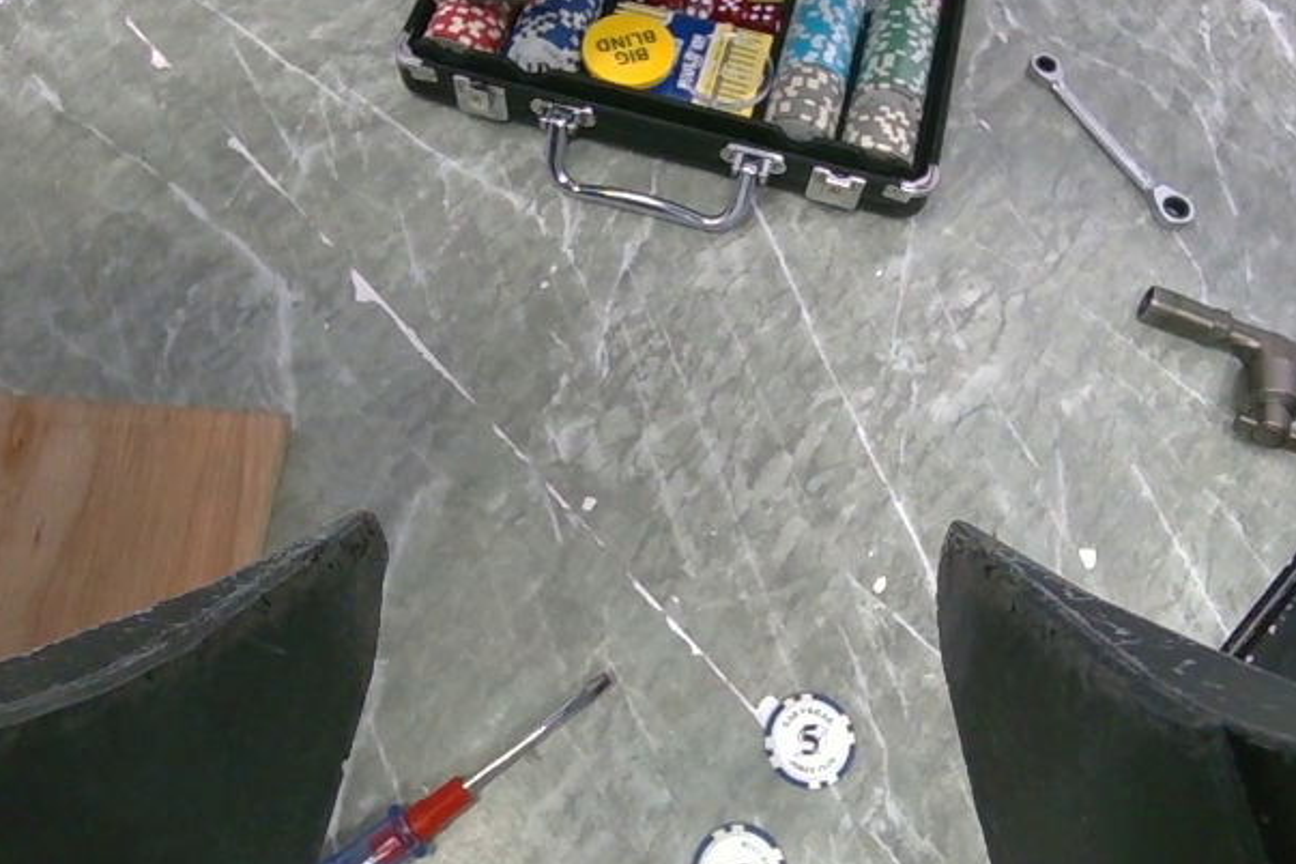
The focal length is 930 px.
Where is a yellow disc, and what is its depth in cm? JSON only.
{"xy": [628, 50], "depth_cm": 50.0}
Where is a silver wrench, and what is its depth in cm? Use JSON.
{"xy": [1172, 207], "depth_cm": 54.0}
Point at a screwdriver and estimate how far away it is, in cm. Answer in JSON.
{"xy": [394, 841], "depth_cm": 36.3}
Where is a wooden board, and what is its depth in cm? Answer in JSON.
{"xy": [1, 516], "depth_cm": 40.3}
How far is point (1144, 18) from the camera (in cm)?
60.0
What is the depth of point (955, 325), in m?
0.497
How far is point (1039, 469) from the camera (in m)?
0.469
